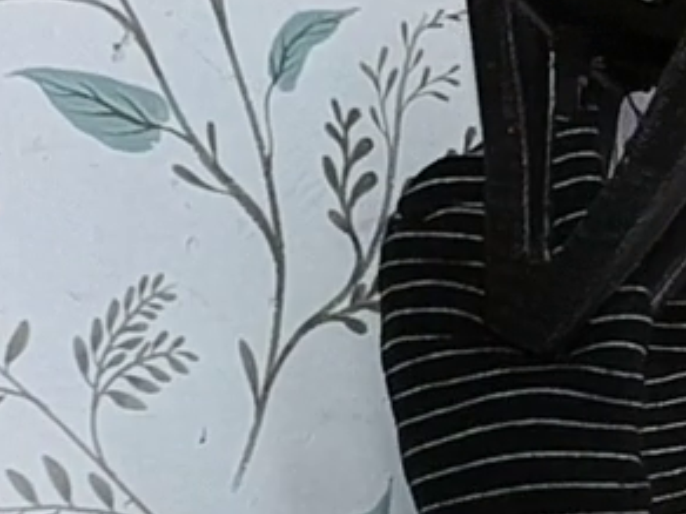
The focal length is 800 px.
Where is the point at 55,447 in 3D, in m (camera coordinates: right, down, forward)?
(-0.051, 0.033, 0.133)

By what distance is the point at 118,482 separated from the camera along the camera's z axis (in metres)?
0.134

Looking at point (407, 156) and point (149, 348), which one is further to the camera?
point (407, 156)

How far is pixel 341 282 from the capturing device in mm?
156

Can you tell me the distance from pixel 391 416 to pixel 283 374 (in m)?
0.022

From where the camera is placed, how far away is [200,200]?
15.3 cm

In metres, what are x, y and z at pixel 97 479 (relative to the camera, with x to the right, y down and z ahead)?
(-0.043, 0.039, 0.133)

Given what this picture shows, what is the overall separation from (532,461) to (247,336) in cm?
5.7

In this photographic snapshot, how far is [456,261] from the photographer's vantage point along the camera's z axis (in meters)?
0.142

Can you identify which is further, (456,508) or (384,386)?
(384,386)

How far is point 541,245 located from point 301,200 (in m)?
0.050

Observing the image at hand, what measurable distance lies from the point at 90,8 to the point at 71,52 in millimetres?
12

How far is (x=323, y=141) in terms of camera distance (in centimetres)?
16.4

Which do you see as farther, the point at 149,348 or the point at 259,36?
the point at 259,36

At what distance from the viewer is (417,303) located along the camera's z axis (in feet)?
0.464

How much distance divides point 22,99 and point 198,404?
0.228 feet

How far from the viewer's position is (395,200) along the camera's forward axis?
0.164m

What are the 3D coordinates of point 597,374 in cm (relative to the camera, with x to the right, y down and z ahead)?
(4.1, 1.9, 12.5)

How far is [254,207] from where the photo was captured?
15.6 centimetres

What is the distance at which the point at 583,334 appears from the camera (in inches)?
5.00

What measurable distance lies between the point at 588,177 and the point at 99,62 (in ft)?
0.328
